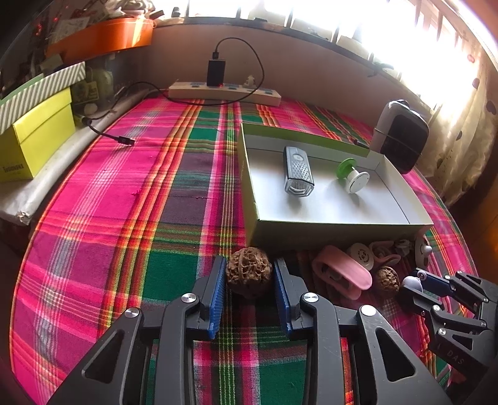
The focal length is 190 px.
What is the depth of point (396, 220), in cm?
19.7
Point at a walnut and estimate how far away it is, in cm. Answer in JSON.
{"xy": [248, 272], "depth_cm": 10.0}
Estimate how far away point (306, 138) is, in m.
0.225
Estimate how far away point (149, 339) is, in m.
0.061
